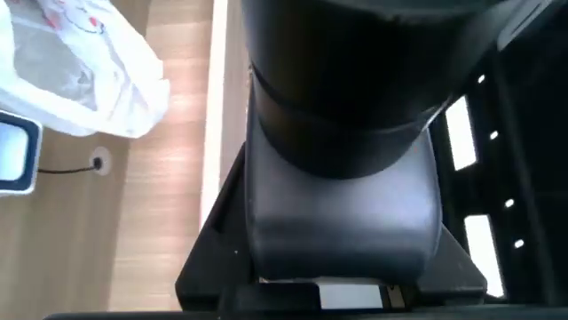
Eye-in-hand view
The range from the camera to the bag at [80, 72] is 18.8 in.
The spot at pixel [58, 68] has a depth from the camera of 17.3 in.
From the look of it, the spot at pixel [48, 73] is 16.6 in from the camera.
The real-world distance between the spot at pixel [59, 145] and the spot at pixel [110, 233] is approximately 7.6 in.
Between the spot at pixel [165, 145] and the spot at pixel [59, 145], the greater distance from the camera belongs to the spot at pixel [165, 145].
Comparing the spot at pixel [36, 248] and the spot at pixel [110, 233], the smaller distance from the camera belongs to the spot at pixel [36, 248].
The camera sees the spot at pixel [156, 45] at a depth of 27.3 in.
In the real scene, the bag at [80, 72] and the spot at pixel [165, 145] are separated by 7.9 in, point to point.
